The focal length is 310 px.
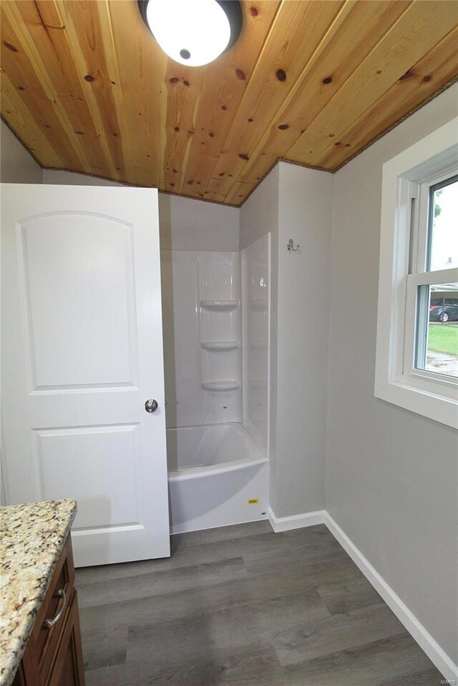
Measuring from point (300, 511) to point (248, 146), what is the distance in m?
2.26

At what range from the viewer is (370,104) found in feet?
4.23

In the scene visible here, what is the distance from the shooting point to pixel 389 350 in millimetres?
1475

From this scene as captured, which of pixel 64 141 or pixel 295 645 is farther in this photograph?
pixel 64 141

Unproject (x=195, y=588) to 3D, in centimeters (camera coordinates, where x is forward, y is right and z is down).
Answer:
(160, -18, 128)

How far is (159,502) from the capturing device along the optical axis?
5.78 feet

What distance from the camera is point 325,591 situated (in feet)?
5.17

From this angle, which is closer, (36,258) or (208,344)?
(36,258)

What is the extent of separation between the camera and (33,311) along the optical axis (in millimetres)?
1553

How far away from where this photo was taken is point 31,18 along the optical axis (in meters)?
1.03

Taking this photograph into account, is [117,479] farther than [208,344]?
No

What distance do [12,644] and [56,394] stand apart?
1240mm

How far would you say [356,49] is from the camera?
1033 millimetres

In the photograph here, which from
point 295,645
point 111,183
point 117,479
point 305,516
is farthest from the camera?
point 111,183

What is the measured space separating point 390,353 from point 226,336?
1.52m

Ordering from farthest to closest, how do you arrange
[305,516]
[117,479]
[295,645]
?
[305,516], [117,479], [295,645]

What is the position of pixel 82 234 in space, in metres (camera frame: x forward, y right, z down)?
(1.56, -0.74, -0.55)

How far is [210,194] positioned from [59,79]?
1.34 metres

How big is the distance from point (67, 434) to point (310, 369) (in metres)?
1.45

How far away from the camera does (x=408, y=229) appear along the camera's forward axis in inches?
56.1

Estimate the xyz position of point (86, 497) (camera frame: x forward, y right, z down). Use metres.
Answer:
(1.70, -0.79, 0.85)

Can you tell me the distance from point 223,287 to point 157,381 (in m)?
1.29

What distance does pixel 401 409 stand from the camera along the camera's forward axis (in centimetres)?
141
